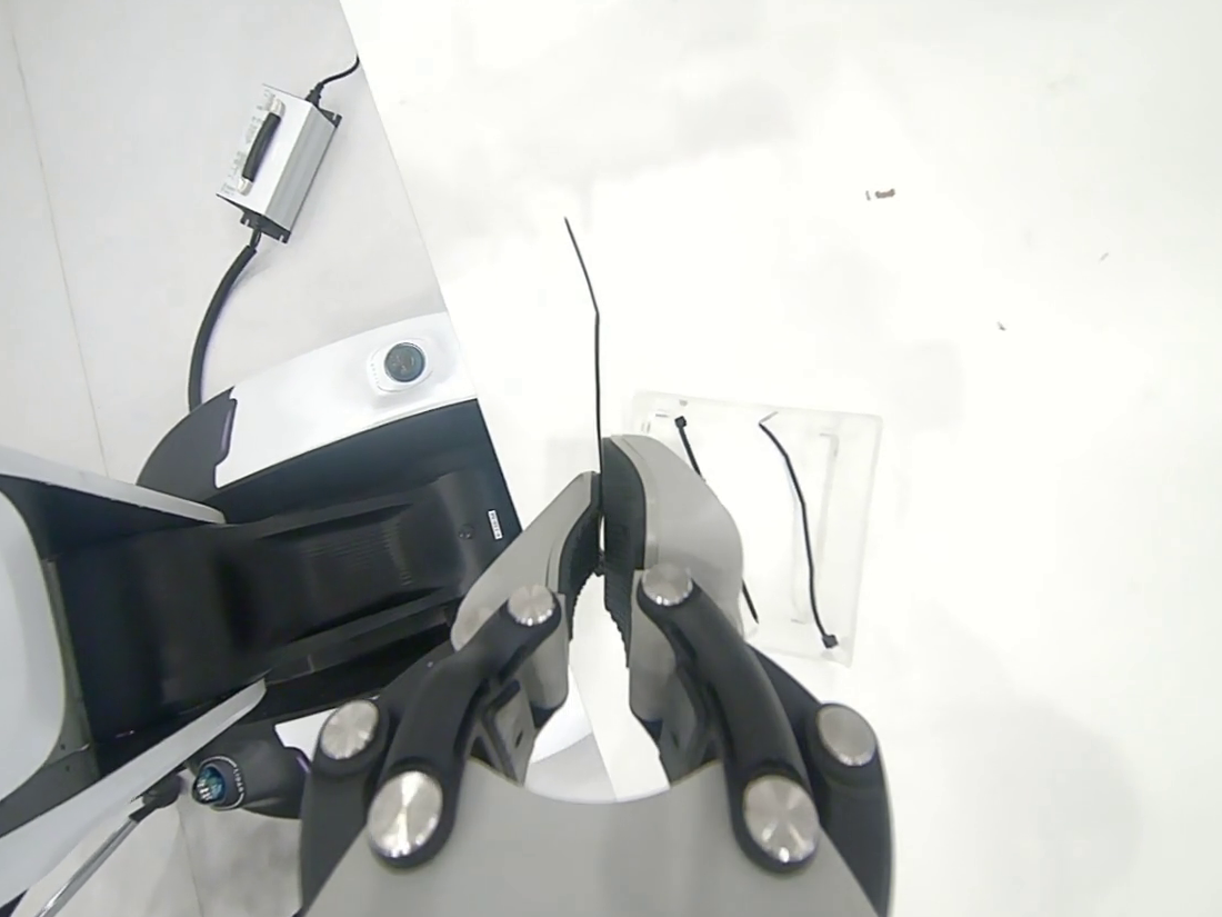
Tip to tip, the grey power adapter seen at (288, 137) measures about 280 mm.
The image puts the grey power adapter seen at (288, 137) at a depth of 998 mm.
